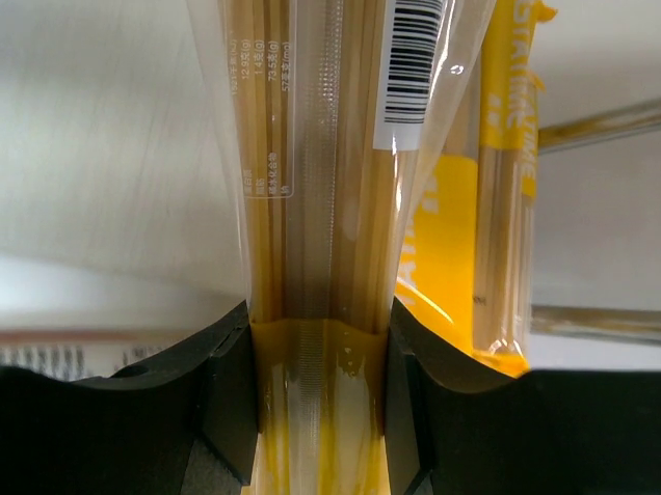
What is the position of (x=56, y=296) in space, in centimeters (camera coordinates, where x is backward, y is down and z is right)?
(-18.1, 2.2, -12.1)

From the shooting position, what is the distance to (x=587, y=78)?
338 millimetres

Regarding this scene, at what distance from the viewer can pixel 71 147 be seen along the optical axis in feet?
0.496

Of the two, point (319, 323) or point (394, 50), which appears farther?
point (319, 323)

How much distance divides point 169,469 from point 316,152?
0.065 m

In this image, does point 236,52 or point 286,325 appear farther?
point 286,325

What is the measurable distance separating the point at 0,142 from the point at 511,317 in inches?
9.96

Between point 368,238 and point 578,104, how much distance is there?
33.9 cm

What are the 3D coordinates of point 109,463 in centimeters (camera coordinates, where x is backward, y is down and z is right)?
(-4.8, 2.5, -2.6)

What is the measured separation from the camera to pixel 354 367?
104 millimetres

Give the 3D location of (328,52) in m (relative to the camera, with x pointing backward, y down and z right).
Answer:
(-0.082, -0.040, 0.000)

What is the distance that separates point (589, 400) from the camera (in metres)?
0.032

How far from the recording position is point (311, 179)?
9.1cm

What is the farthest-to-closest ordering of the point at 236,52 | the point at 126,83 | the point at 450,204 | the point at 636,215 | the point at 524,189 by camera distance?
the point at 636,215 → the point at 524,189 → the point at 450,204 → the point at 126,83 → the point at 236,52

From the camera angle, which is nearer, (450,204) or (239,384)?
(239,384)

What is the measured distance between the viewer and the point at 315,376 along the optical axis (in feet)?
0.346

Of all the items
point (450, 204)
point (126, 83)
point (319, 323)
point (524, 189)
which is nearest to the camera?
point (319, 323)

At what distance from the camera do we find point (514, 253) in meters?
0.248

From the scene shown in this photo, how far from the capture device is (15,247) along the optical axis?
13.9cm

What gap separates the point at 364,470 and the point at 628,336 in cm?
26.1

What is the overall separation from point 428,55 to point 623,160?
0.336 m

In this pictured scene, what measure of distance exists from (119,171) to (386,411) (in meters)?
0.134

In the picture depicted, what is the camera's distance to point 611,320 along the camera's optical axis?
286 mm
